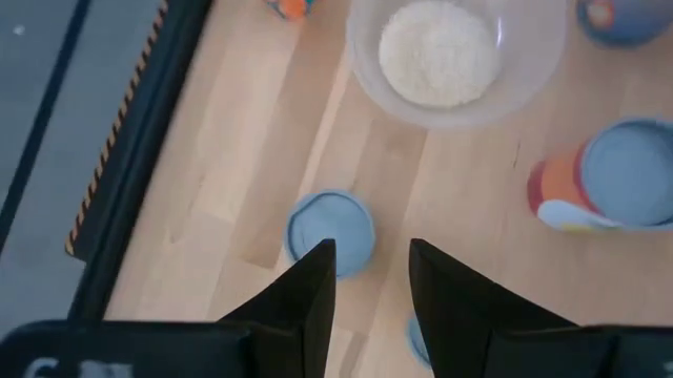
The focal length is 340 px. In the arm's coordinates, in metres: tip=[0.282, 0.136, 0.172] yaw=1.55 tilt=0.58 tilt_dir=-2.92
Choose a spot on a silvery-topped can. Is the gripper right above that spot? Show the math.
Silvery-topped can: at (623, 22)
Going straight down, the gripper lands at: (386, 260)
Gap right in the picture ≈ 0.181 m
Gap up in the picture ≈ 0.173 m
Picture right, in the arm's axes = (cos(yaw), sin(yaw)) = (cos(1.55), sin(1.55)) = (0.021, 1.000)
Picture up, in the arm's axes = (-sin(yaw), cos(yaw)) = (-1.000, 0.021)
Move = gap right * picture right + gap up * picture up = 0.181 * (0.021, 1.000) + 0.173 * (-1.000, 0.021) = (-0.169, 0.185) m
Goal = tip + move = (0.282, 0.136) + (-0.169, 0.185) = (0.113, 0.321) m
Length of the move = sqrt((-0.169)^2 + 0.185^2) = 0.251 m
Lined up (within 0.02 m)? 0.251 >= 0.02, so no
